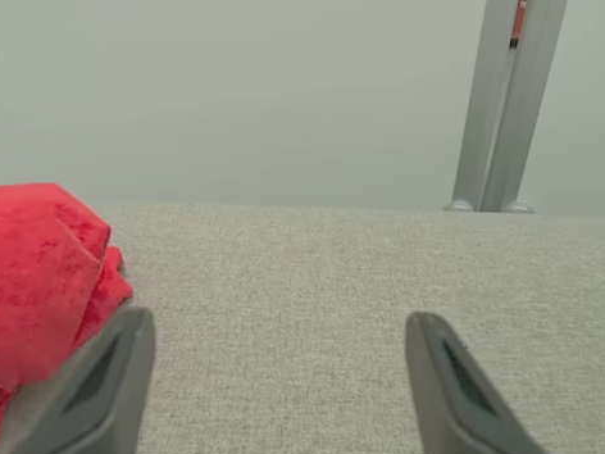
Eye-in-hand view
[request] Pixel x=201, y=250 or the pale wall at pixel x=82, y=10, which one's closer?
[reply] Pixel x=201, y=250
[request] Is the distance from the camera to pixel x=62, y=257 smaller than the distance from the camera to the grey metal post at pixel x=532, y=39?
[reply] Yes
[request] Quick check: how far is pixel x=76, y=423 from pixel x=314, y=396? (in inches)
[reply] About 7.7 inches
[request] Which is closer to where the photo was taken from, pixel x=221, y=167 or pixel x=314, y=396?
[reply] Pixel x=314, y=396
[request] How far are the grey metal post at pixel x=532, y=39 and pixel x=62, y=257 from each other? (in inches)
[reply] About 22.8 inches
